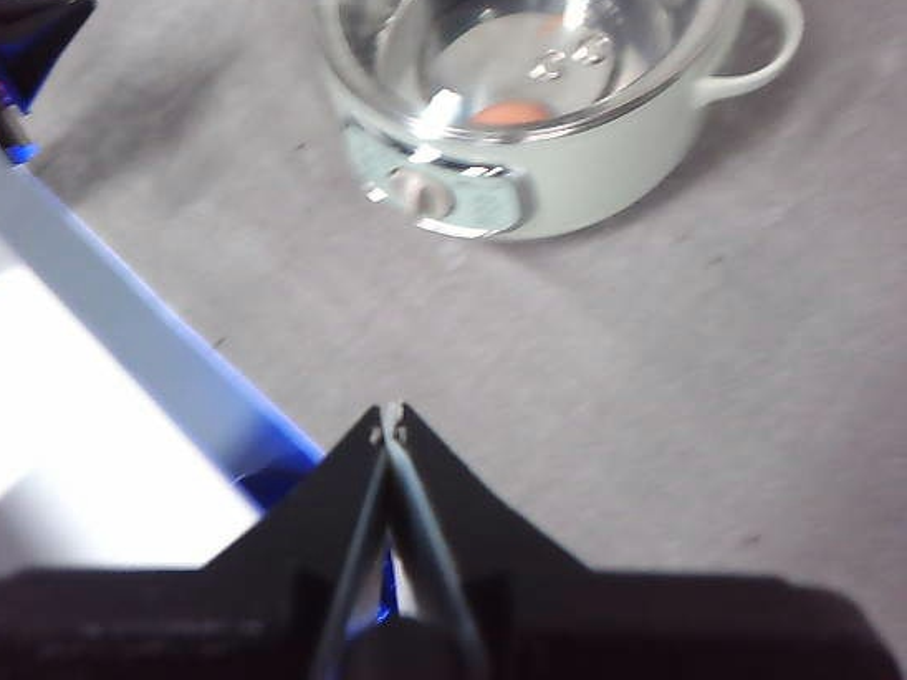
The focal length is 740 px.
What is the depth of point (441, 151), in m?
0.393
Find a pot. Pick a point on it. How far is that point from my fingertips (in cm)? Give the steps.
Where the fingertips would meet: pixel (389, 424), depth ≈ 13.4 cm
Pot: pixel (593, 191), depth ≈ 42.7 cm
Ahead = object depth − fingertip depth = 42.7 − 13.4 = 29.3 cm
Right of the fingertips ≈ 11.6 cm
Down from the fingertips ≈ -7.7 cm
Total distance = √(ahead² + right² + down²) = √(29.3² + 11.6² + (-7.7)²) = 32.4 cm
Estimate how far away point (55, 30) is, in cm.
49.7
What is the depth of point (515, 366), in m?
0.471
